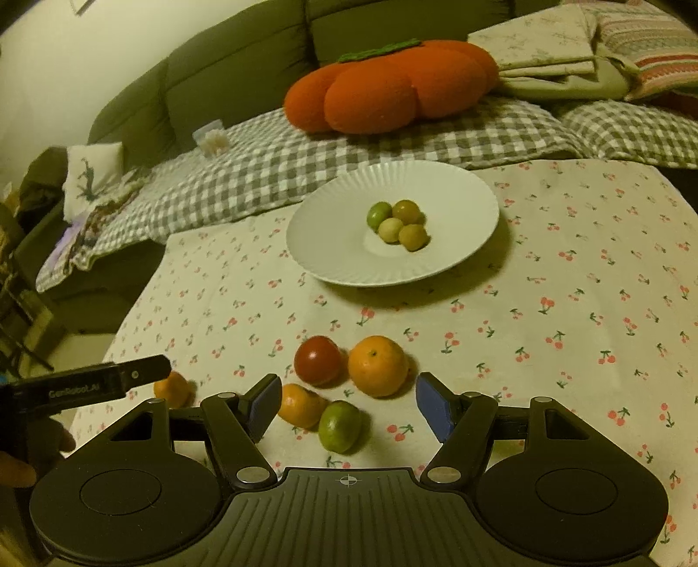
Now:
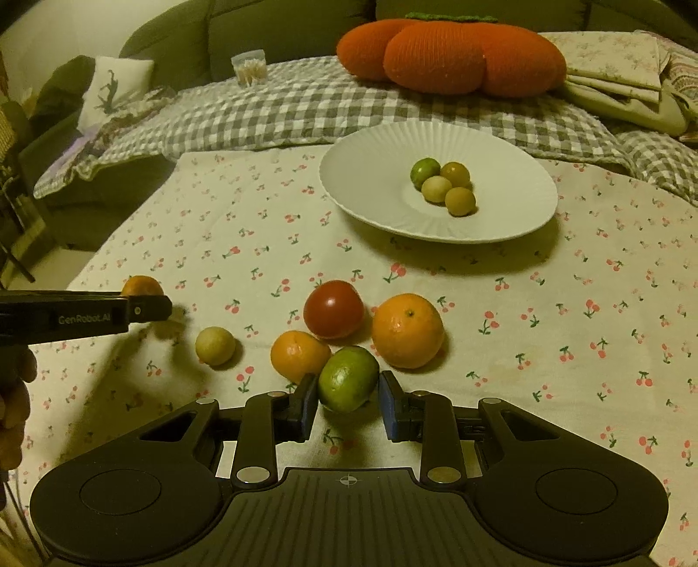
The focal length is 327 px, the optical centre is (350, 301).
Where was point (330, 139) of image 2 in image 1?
[295, 199]
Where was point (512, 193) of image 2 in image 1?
[459, 215]
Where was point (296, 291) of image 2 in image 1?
[288, 349]
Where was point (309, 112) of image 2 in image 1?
[271, 177]
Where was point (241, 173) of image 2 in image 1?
[224, 247]
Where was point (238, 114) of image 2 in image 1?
[210, 190]
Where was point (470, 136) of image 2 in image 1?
[414, 169]
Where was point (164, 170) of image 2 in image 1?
[156, 253]
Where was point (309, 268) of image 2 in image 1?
[295, 327]
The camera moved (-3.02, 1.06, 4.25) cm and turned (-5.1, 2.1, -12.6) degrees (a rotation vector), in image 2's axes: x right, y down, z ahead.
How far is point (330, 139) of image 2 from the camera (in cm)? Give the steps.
In image 1: (295, 199)
Lens distortion: too large to triangulate
Depth ≈ 38.6 cm
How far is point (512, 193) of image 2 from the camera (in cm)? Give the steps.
In image 1: (459, 215)
Lens distortion: too large to triangulate
Depth ≈ 25.9 cm
